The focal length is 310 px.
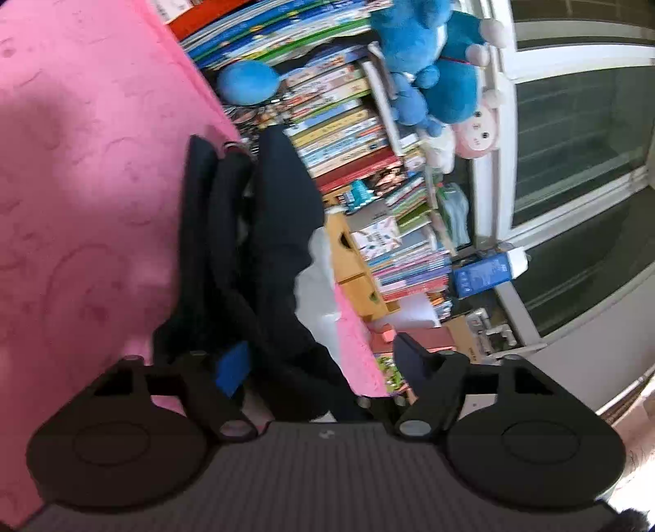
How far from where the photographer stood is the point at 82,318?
0.102 meters

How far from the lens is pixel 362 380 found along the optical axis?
60.9 cm

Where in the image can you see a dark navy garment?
(283,213)

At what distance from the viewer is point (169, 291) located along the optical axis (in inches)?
6.78

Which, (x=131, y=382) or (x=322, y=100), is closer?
(x=131, y=382)

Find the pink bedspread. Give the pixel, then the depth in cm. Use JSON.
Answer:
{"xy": [82, 164], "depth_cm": 12.3}

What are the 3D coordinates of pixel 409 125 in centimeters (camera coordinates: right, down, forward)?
(16.2, -27.4, 54.2)

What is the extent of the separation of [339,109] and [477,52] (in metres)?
0.258

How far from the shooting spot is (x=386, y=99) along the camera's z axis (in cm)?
44.7

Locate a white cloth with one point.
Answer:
[315,287]

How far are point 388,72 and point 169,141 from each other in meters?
0.355

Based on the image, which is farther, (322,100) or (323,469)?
(322,100)

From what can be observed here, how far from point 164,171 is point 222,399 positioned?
0.202 metres

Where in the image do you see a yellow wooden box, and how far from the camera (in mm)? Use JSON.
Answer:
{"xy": [352, 266], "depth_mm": 706}

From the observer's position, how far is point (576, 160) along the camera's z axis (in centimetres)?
87.3

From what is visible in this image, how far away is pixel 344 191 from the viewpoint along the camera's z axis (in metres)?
0.553

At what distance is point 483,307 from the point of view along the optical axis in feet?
3.255

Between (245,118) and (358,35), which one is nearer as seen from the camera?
(358,35)

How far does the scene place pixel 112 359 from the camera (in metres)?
0.110

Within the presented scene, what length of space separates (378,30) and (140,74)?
0.336 metres

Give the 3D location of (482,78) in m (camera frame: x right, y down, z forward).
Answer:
(0.382, -0.456, 0.574)
